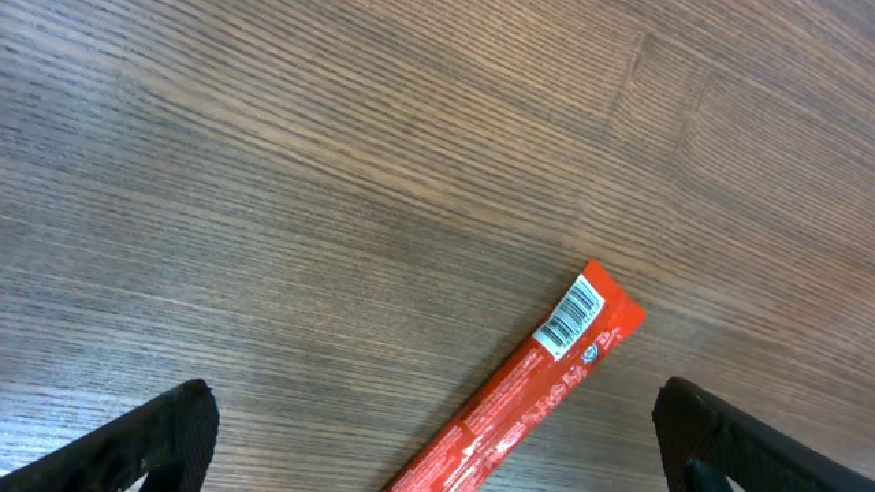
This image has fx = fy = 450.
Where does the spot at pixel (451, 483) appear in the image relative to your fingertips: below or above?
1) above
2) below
2) below
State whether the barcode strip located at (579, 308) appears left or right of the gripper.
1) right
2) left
1) right
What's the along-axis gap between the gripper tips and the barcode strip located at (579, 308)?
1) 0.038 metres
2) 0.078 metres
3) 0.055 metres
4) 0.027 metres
2) 0.078 metres
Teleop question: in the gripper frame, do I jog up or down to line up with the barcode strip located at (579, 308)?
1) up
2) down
2) down
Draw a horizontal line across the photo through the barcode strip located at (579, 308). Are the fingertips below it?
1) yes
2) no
1) yes
